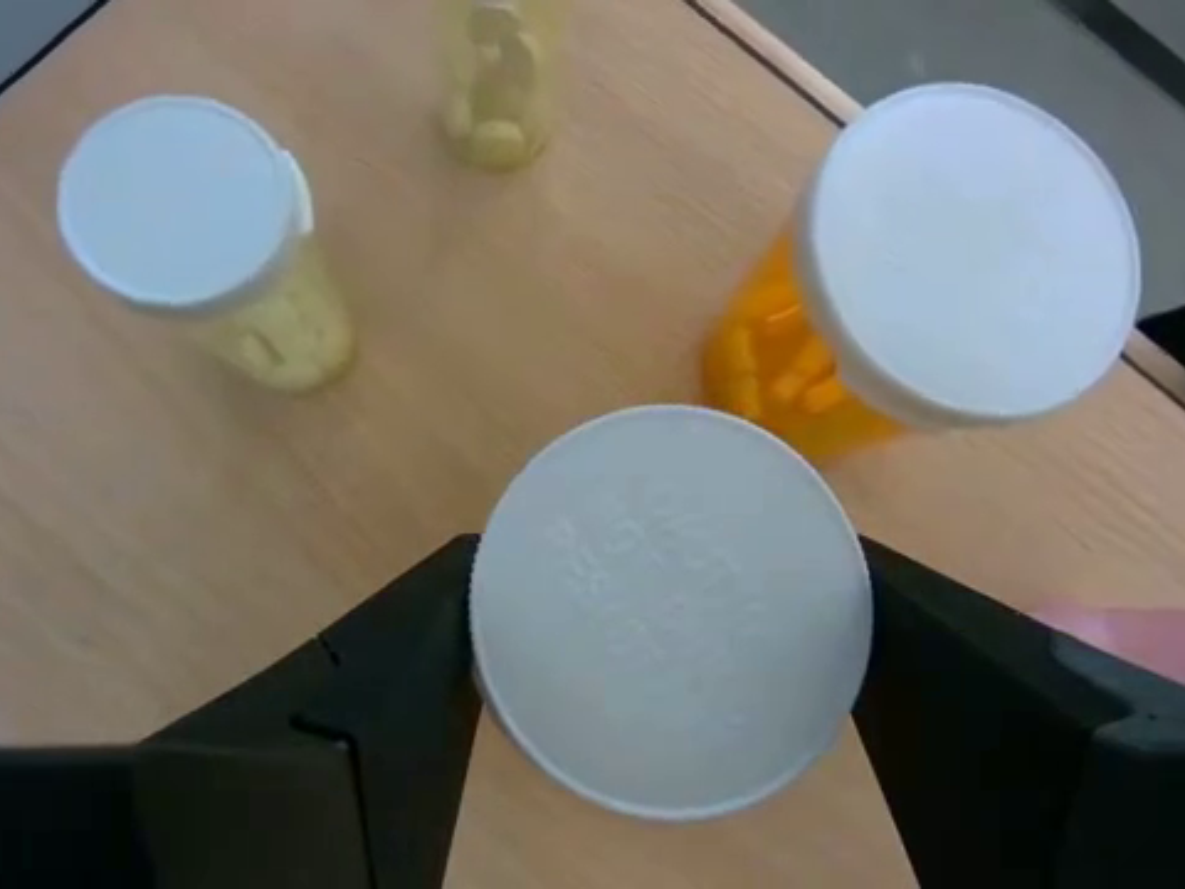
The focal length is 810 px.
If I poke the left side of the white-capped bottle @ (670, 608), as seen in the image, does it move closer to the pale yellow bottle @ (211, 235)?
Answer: No
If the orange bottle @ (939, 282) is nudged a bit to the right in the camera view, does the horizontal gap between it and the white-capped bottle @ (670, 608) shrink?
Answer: No
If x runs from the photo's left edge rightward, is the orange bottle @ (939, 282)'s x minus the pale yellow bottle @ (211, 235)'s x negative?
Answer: No
